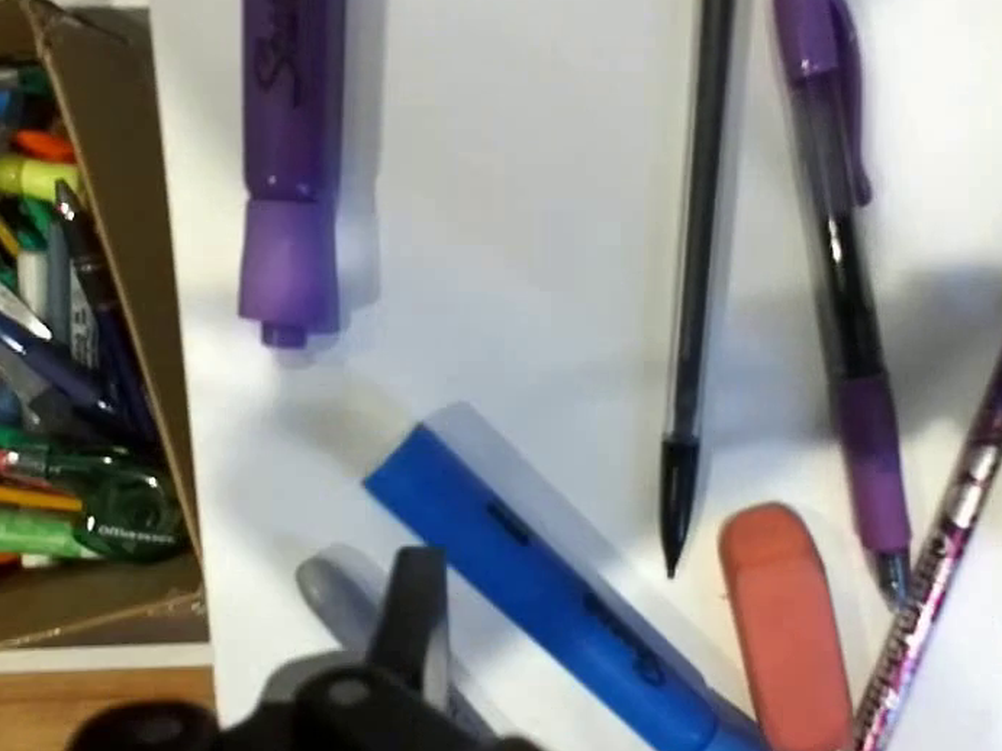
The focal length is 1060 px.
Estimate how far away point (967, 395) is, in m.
0.240
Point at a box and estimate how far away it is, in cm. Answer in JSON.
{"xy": [112, 605], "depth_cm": 43.9}
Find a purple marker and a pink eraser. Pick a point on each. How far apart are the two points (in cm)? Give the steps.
Purple marker: pixel (299, 231), depth ≈ 19.4 cm
Pink eraser: pixel (769, 561), depth ≈ 24.2 cm
Difference in the image plane ≈ 11.6 cm
Depth difference = 24.2 - 19.4 = 4.8 cm
Distance = √(difference in the image plane² + depth difference²) = √(11.6² + 4.8²) = 12.6 cm
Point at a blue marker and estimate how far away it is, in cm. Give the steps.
Pixel: (428, 489)
Opposite edges: (560, 662), (611, 609)
Apparent size = √((611 - 560)² + (662 - 609)²) = 74 px
Physical size ≈ 1.6 cm
Distance from the camera = focal length × physical size / apparent size = 1060 × 1.6 / 74 = 22.9 cm
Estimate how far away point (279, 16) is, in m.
0.193
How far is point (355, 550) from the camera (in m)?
0.236
